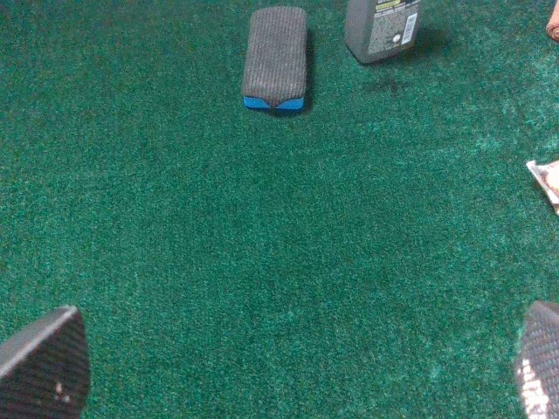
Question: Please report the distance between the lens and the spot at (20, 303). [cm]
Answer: 38 centimetres

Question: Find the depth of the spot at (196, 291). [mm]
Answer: 387 millimetres

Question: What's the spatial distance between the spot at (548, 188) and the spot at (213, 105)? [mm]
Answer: 286 millimetres

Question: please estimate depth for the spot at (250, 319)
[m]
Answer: 0.38 metres

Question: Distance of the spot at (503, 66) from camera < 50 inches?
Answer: yes

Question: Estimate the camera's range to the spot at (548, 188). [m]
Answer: 0.41 metres

